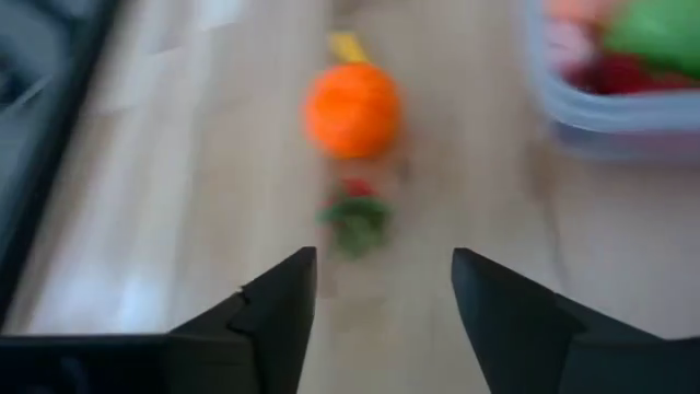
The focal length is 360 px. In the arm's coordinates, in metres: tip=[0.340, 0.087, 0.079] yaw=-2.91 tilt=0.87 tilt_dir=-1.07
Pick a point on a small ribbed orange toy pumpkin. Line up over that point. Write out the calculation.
Small ribbed orange toy pumpkin: at (353, 107)
Where the gripper would land: (420, 306)
Offset right in the image ~ -0.020 m
Offset up in the image ~ 0.093 m
Image right, in the arm's axes = (cos(yaw), sin(yaw)) = (cos(-2.91), sin(-2.91)) = (-0.973, -0.230)
Image up, in the arm's axes = (-sin(yaw), cos(yaw)) = (0.230, -0.973)
Move = offset right * image right + offset up * image up = -0.020 * (-0.973, -0.230) + 0.093 * (0.230, -0.973) = (0.041, -0.086) m
Target = tip + move = (0.340, 0.087) + (0.041, -0.086) = (0.381, 0.001) m
Distance to move = sqrt(0.041**2 + (-0.086)**2) = 0.095 m
Already lined up (within 0.02 m)? 0.095 >= 0.02, so no
